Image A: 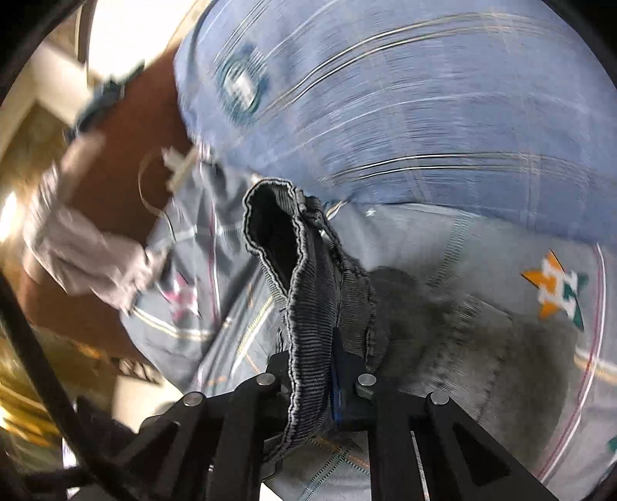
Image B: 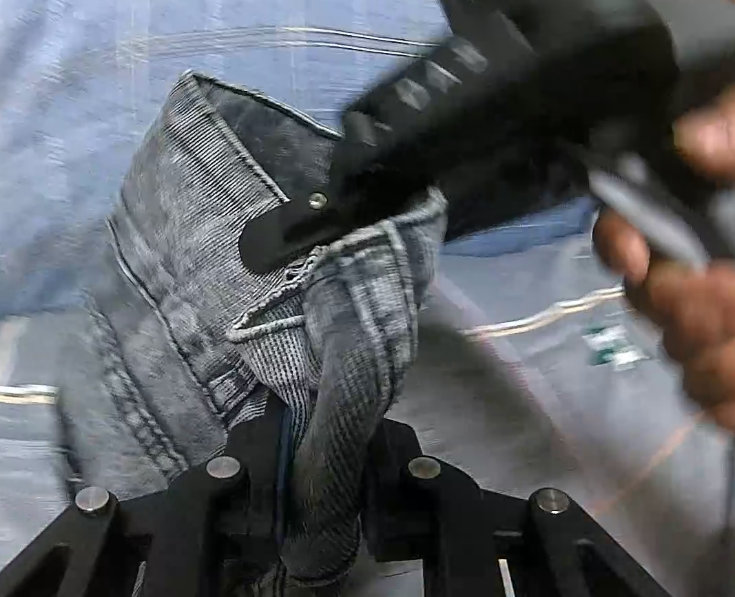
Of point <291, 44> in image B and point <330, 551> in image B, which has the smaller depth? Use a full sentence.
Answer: Comparing point <291, 44> in image B and point <330, 551> in image B, the smaller distance from the camera belongs to point <330, 551> in image B.
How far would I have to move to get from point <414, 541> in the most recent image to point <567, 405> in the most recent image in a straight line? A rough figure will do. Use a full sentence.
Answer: The distance separating point <414, 541> in the most recent image and point <567, 405> in the most recent image is roughly 34 cm.
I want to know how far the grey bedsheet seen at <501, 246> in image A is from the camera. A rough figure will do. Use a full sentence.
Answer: The estimated depth of the grey bedsheet seen at <501, 246> in image A from the camera is 20 cm.
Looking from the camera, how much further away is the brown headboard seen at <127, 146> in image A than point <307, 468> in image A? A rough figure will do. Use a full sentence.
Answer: Seen from the camera, the brown headboard seen at <127, 146> in image A lies further off than point <307, 468> in image A by about 23 cm.
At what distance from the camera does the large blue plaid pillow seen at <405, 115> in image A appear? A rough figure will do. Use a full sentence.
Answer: The large blue plaid pillow seen at <405, 115> in image A sits 21 cm from the camera.
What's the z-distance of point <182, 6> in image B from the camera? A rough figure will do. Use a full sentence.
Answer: The camera depth at point <182, 6> in image B is 31 cm.
